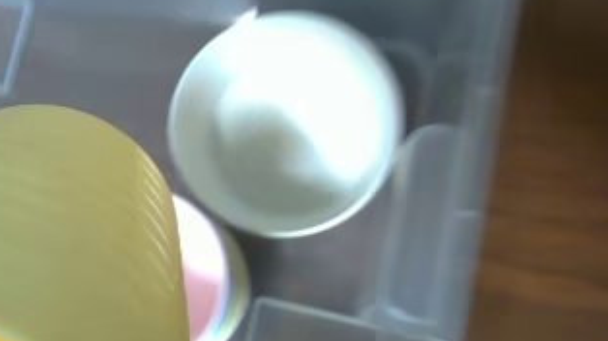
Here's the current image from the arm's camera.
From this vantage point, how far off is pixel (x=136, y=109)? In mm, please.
410 mm
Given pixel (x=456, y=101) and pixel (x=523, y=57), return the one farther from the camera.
Pixel (x=523, y=57)
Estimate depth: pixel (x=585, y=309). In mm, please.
375 mm
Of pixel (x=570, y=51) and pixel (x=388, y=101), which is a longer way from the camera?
Pixel (x=570, y=51)
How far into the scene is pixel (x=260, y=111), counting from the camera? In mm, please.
375 mm
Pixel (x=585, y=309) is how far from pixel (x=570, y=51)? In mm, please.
150 mm
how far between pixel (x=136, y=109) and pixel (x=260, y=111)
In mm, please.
92 mm
